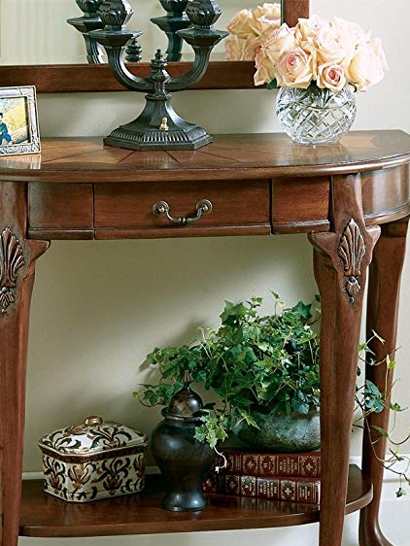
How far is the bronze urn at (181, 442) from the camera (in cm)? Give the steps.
Edges: (172, 396), (197, 511)
Physical size ≈ 25.8 cm
Size in pixels = sqrt((197 - 172)^2 + (511 - 396)^2) = 118 px
Focal length ≈ 1790 px
Distance from the camera = focal length * physical size / size in pixels = 1790 * 25.8 / 118 = 391.4 cm
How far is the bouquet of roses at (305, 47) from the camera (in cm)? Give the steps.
Edges: (225, 42), (385, 55)
Physical size ≈ 31.9 cm
Size in pixels = sqrt((385 - 225)^2 + (55 - 42)^2) = 161 px
Distance from the camera = focal length * physical size / size in pixels = 1790 * 31.9 / 161 = 354.7 cm
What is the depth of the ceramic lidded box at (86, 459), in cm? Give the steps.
Edges: (38, 445), (147, 445)
Physical size ≈ 24.3 cm
Size in pixels = 147 - 38 = 109 px
Distance from the camera = focal length * physical size / size in pixels = 1790 * 24.3 / 109 = 399.1 cm
